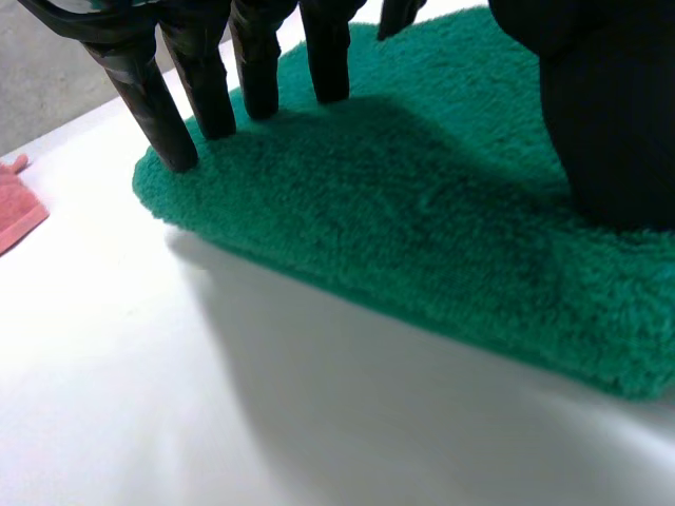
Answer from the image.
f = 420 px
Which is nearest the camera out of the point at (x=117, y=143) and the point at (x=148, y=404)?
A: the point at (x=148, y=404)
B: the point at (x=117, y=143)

A

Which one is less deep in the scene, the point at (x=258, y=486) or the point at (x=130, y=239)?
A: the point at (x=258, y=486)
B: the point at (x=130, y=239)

A

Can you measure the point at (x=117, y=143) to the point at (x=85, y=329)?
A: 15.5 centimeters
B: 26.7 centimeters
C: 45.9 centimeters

B

